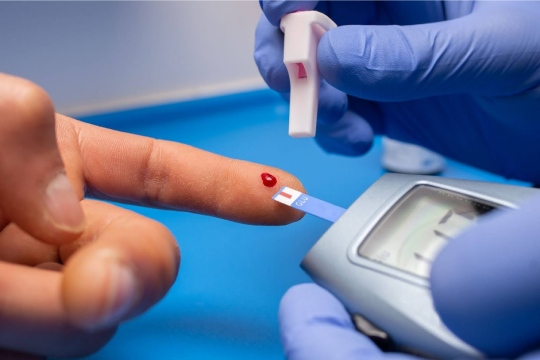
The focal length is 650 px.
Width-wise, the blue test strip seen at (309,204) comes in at 0.5 cm.
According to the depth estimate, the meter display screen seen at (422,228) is 16.4 cm from the camera.
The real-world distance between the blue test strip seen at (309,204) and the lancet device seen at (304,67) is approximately 4.1 cm.
